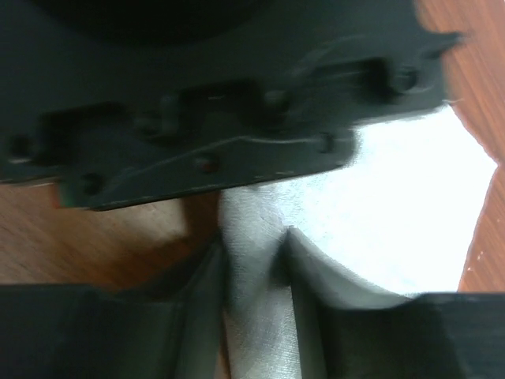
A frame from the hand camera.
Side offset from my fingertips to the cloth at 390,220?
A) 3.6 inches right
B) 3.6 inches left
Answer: A) 3.6 inches right
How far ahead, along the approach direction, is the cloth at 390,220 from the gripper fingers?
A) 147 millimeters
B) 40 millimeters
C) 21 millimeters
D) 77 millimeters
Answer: B) 40 millimeters
